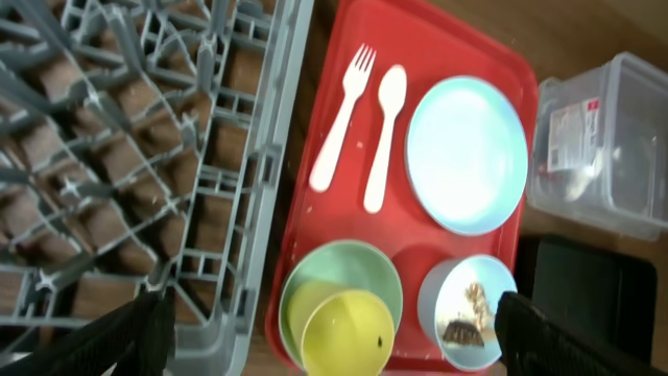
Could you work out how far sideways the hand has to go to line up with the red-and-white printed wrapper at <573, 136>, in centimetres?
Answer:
29 cm right
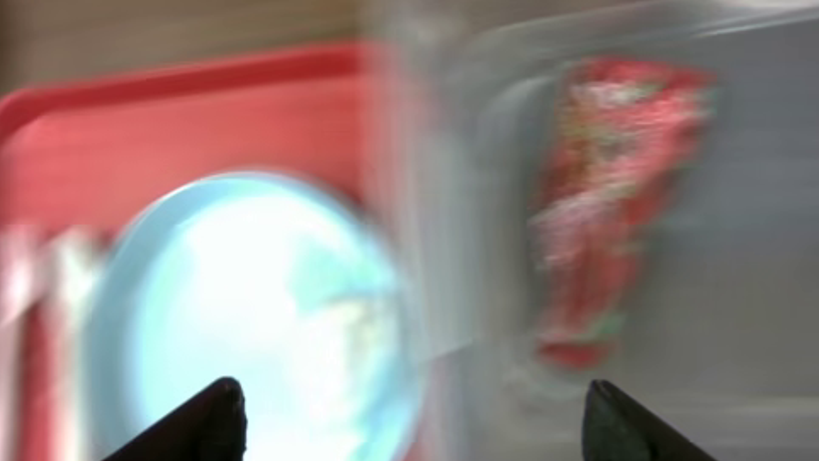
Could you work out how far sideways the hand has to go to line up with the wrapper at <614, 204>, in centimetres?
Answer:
8 cm right
